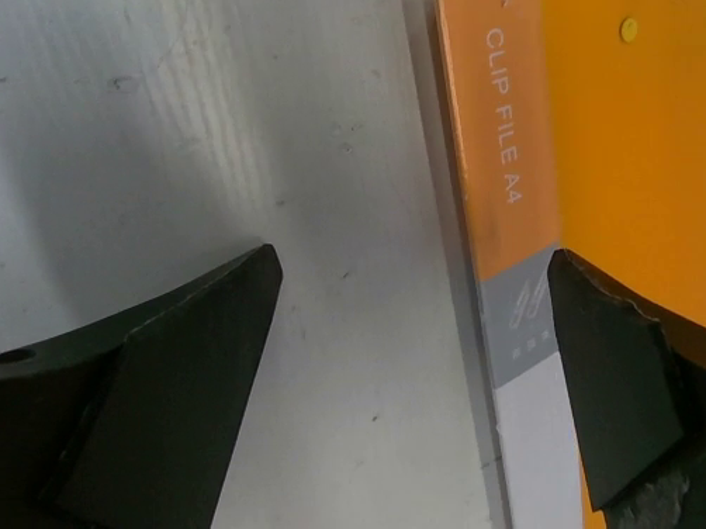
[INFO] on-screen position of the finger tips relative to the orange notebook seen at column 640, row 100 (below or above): Below
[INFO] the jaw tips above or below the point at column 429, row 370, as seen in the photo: Above
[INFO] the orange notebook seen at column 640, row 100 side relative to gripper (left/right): Right
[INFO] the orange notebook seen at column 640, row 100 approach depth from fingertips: 7.1 cm
